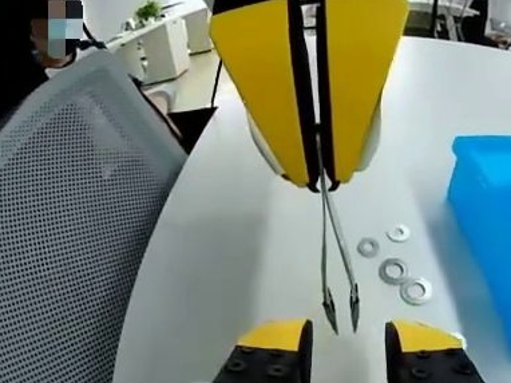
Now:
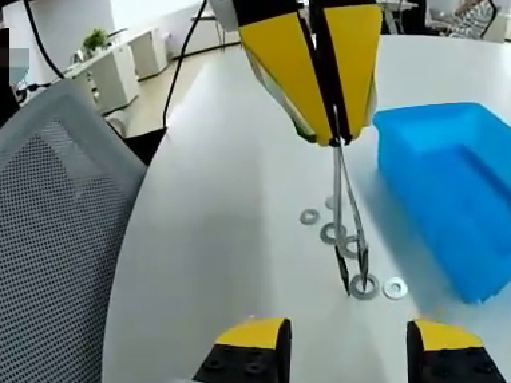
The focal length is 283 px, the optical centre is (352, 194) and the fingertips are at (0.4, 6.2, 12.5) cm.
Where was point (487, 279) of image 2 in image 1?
out of view
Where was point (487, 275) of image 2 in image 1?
out of view
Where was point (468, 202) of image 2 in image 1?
out of view
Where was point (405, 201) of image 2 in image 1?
[473, 243]
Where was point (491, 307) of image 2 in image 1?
out of view
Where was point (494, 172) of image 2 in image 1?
out of view
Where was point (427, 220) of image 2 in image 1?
[492, 269]
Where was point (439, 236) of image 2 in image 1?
[503, 290]
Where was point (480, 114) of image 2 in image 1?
out of view
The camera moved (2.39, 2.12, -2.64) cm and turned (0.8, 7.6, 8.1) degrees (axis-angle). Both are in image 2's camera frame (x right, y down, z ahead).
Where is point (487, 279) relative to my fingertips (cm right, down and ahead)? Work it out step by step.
Same point in image 1: out of view, so can't triangulate
Depth ≈ 13.3 cm
Right of the camera ≈ 7.2 cm
Down from the camera ≈ 4.5 cm
From the fingertips = (right, down, depth) - fingertips = (7.2, 4.5, 13.3) - (0.4, 6.2, 12.5) = (6.8, -1.7, 0.8) cm
Between the fingers? no
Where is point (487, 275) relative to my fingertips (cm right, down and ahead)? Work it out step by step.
Same point in image 1: out of view, so can't triangulate
Depth ≈ 13.2 cm
Right of the camera ≈ 7.1 cm
Down from the camera ≈ 4.2 cm
From the fingertips = (right, down, depth) - fingertips = (7.1, 4.2, 13.2) - (0.4, 6.2, 12.5) = (6.7, -2.0, 0.7) cm
Between the fingers? no
